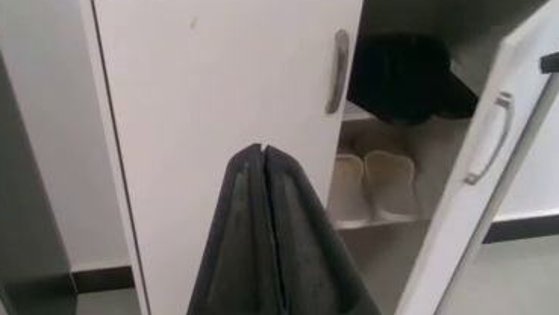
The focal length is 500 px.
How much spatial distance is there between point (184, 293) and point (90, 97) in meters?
0.336

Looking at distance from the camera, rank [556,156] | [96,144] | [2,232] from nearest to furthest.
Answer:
[2,232]
[96,144]
[556,156]

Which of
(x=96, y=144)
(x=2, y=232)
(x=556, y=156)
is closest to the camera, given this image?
(x=2, y=232)

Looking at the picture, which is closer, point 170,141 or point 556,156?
point 170,141

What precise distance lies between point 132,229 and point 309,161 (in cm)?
21.9

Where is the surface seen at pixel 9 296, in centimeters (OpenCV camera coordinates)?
(-35.7, 18.3, 61.5)

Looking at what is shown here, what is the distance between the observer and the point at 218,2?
1.413 feet

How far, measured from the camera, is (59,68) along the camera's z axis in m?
0.719

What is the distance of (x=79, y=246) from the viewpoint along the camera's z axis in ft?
3.137

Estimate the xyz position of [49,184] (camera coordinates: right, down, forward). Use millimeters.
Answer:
(-408, 47, 841)

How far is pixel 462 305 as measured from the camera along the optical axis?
3.625 ft

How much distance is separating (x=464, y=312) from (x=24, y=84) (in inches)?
38.09

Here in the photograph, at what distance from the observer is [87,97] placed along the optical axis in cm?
75.7

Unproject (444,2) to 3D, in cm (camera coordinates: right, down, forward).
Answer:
(24.2, -23.1, 79.6)

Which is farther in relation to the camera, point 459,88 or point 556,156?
point 556,156

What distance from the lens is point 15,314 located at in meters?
0.633

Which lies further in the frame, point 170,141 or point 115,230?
point 115,230

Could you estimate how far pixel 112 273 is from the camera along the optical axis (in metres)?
1.019

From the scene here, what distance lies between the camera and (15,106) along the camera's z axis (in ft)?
2.371

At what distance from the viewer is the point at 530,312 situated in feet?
3.690

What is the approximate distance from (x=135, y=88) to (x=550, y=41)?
413mm

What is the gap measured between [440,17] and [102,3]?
1.859 feet

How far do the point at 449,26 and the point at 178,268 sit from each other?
1.737 feet
